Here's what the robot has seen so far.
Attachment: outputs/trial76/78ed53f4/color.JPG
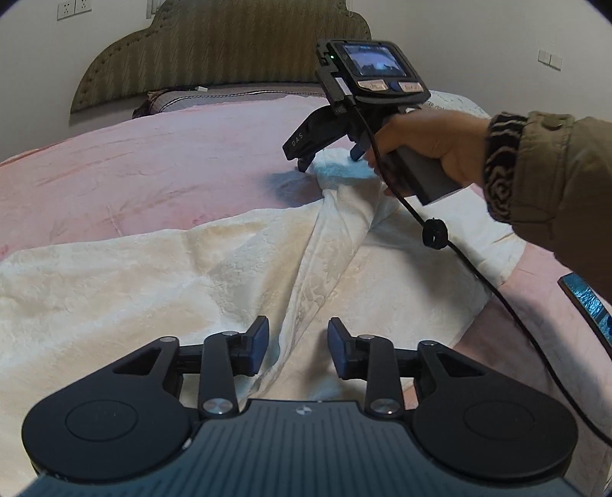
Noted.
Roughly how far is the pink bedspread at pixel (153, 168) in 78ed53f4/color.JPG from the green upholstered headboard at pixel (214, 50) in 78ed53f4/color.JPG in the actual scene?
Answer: 119.5 centimetres
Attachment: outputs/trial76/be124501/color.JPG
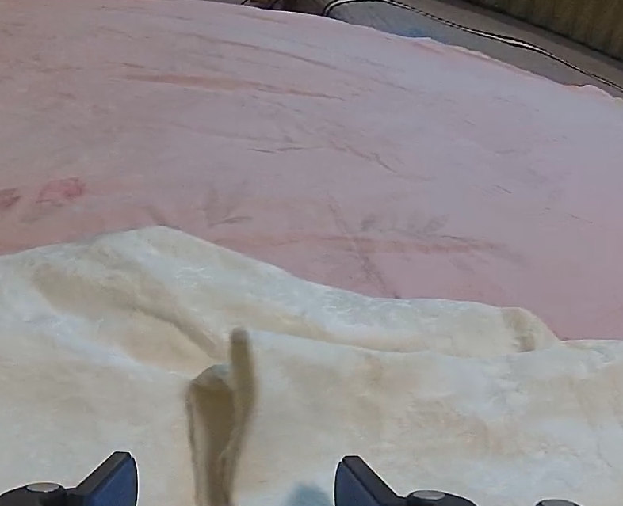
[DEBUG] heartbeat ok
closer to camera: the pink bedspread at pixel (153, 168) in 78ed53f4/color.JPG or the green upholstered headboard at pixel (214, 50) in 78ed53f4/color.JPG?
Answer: the pink bedspread
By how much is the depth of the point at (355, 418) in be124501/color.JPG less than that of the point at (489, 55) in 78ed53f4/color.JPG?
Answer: 103.4 centimetres
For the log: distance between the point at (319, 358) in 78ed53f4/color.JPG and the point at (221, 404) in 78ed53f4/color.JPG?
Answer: 8.9 centimetres
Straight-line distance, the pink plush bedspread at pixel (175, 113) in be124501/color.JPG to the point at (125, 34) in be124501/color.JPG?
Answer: 15.0 centimetres
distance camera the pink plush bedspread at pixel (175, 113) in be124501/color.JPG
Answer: 37.1 centimetres
